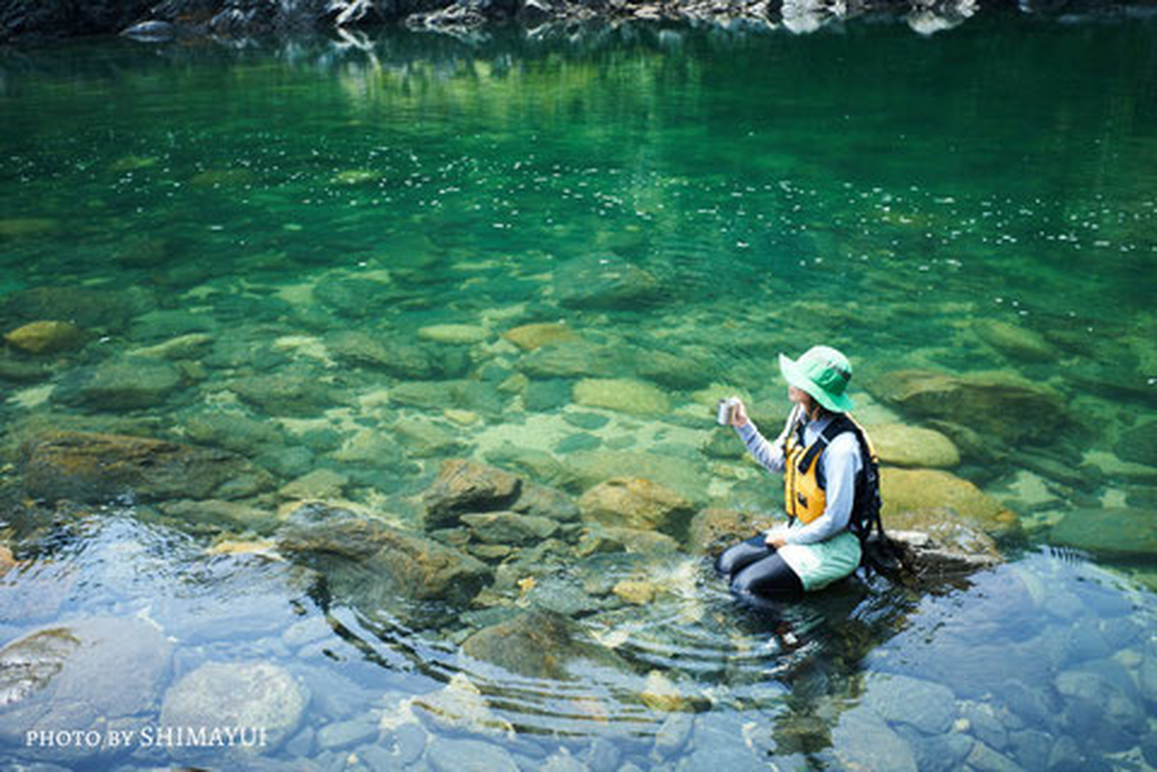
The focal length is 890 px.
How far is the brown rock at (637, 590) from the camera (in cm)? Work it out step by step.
Endpoints: (612, 590), (657, 592)
Actual size ~ 34.9 cm
Apparent size = sqrt((657 - 612)**2 + (592 - 590)**2) = 45 px
Depth = focal length * actual size / apparent size = 890 * 34.9 / 45 = 690.2 cm
